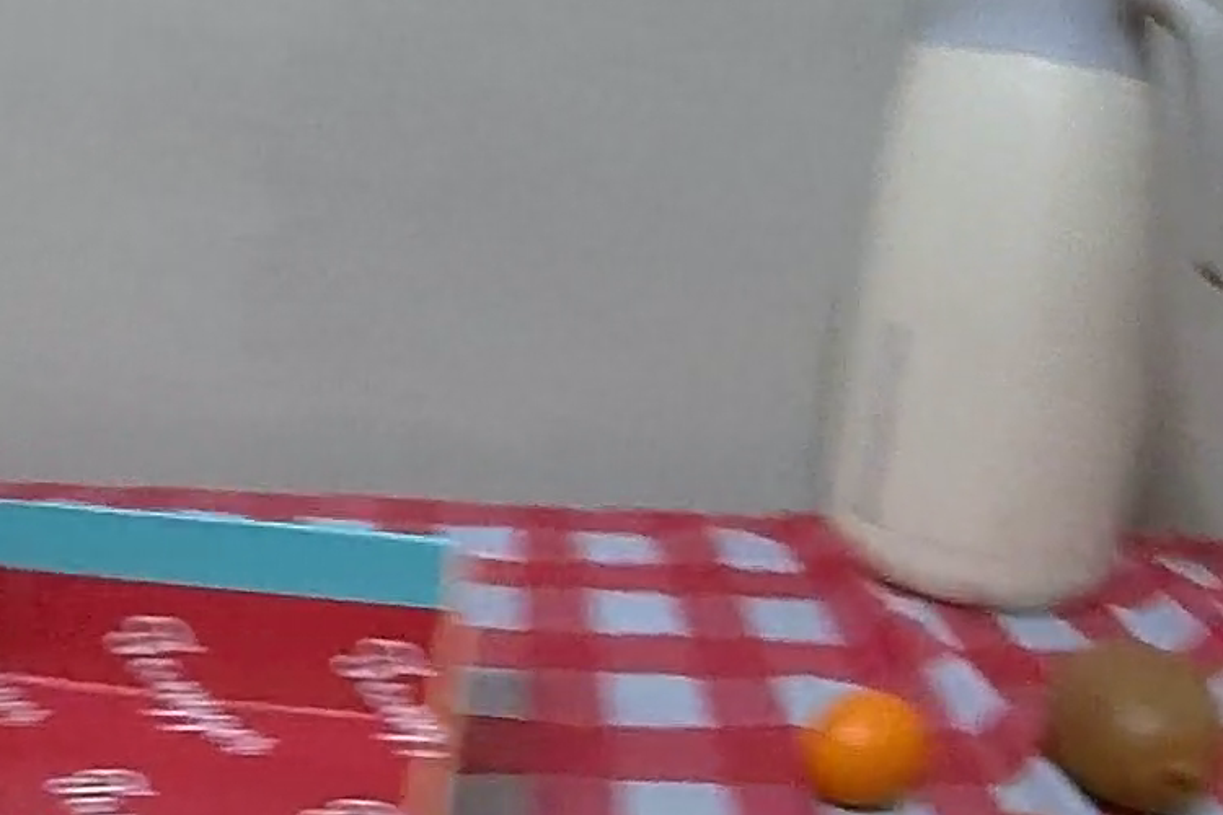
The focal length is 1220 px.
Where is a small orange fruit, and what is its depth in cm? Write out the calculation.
Location: (869, 740)
Opposite edges: (819, 796), (909, 706)
Apparent size = sqrt((909 - 819)^2 + (796 - 706)^2) = 127 px
Actual size: about 3.4 cm
Distance from the camera = focal length * actual size / apparent size = 1220 * 3.4 / 127 = 32.7 cm
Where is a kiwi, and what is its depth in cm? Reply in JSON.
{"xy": [1132, 719], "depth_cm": 30.0}
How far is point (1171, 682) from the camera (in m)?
0.304
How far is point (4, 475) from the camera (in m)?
0.554
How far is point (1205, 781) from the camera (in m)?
0.293
